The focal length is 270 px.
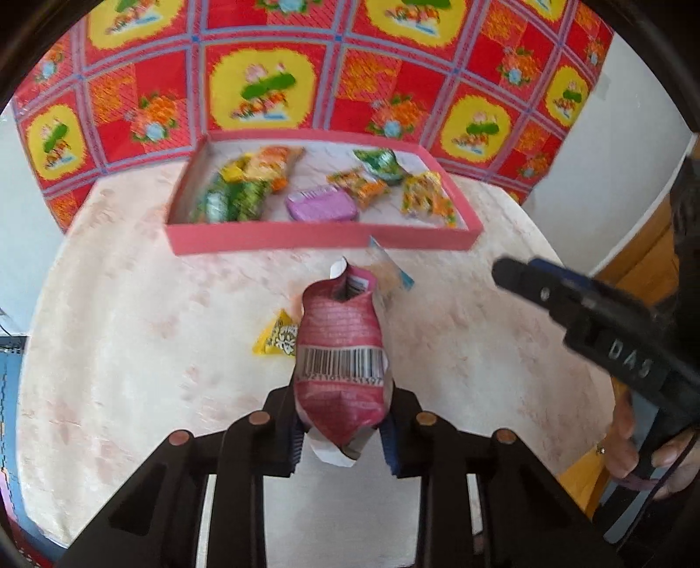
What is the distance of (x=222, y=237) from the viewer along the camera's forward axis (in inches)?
7.40

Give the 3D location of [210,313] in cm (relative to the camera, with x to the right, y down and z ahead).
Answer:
(-9.6, 1.3, 18.2)

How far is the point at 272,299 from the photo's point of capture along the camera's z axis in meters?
0.198

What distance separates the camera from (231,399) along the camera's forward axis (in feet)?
0.511

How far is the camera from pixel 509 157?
1.177ft

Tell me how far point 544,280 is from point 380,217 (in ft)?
0.590

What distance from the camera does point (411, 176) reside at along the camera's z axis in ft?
0.974

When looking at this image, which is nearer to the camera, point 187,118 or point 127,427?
point 127,427

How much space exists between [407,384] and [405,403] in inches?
4.03

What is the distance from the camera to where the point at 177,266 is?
196 mm

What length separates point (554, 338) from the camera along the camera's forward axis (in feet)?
0.775

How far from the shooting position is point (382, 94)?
26.0 centimetres

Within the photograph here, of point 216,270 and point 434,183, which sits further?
point 434,183

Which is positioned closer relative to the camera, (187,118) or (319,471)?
(319,471)

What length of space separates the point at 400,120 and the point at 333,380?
13.77 inches

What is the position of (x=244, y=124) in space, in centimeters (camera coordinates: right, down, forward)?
(-11.7, -21.0, 26.2)

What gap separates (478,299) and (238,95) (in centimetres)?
34.4
